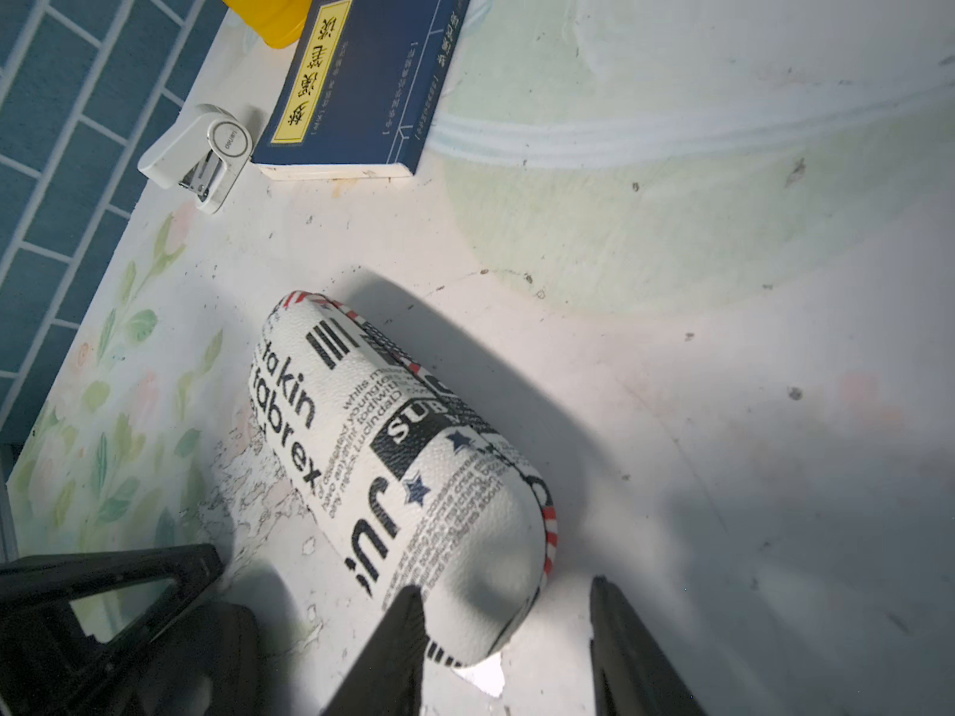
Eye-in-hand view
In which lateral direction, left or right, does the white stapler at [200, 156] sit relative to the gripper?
left

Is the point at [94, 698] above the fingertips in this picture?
no

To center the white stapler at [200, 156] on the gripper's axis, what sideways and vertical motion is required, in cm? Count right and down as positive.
-21.4, -8.7

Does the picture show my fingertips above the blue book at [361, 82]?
no

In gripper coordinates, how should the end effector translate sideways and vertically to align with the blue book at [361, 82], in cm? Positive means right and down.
-8.3, -12.2

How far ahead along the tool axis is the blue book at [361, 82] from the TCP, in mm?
206

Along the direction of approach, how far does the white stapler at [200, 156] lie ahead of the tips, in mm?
247

